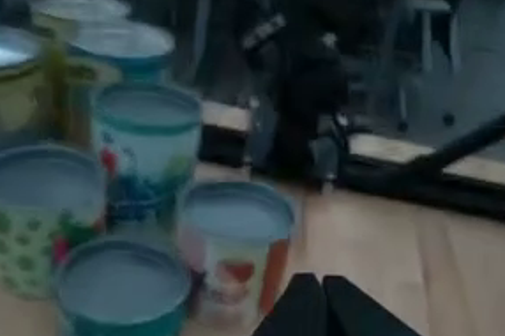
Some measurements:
How much does the tomato can seen at x=235, y=213 measure along its longest side? [cm] -> about 7.9 centimeters
Looking at this photo, what's the depth of the grey-topped can seen at x=39, y=179? [cm] -> about 29.9 centimeters
Can you tell whether the tomato can seen at x=235, y=213 is broader than 2.5 centimeters? Reply YES or NO. -> YES
Report the depth value at the tomato can seen at x=235, y=213. [cm] -> about 30.8 centimeters
